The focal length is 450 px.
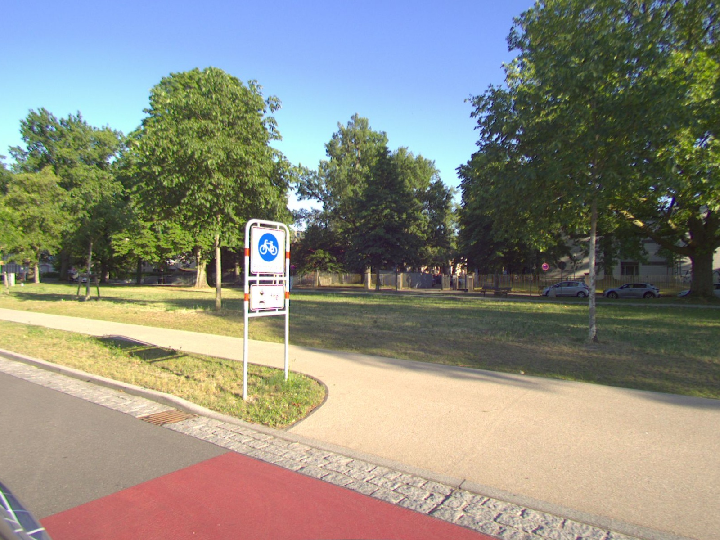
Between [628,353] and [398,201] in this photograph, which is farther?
[398,201]

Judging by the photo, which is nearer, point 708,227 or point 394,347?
point 394,347

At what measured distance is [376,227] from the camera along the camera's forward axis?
38249mm

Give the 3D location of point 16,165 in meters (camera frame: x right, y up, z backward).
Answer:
(-48.98, 14.53, -63.48)

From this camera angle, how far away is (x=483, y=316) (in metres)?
17.8

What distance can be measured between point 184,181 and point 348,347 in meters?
7.35

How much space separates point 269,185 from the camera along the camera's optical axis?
555 inches

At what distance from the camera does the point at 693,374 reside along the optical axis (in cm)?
657

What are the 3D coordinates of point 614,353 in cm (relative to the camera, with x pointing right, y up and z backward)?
(461, -146, -818)

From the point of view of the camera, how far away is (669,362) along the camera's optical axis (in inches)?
285

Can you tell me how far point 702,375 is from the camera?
650cm

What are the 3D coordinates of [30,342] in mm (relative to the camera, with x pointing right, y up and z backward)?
(-8114, -1739, -10989)

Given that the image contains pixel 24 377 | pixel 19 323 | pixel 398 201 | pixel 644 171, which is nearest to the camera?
pixel 24 377

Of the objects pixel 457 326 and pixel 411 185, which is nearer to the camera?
pixel 457 326

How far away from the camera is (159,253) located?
127ft

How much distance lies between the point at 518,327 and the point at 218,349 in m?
8.49

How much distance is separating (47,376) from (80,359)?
56.5 inches

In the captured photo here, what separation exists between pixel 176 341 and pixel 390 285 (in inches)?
2078

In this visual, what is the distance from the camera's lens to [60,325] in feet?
48.6

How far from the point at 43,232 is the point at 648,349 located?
5542cm

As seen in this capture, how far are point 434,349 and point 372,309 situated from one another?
12931 mm

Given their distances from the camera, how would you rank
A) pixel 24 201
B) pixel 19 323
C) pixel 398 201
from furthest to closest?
pixel 24 201 → pixel 398 201 → pixel 19 323

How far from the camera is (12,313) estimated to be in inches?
760
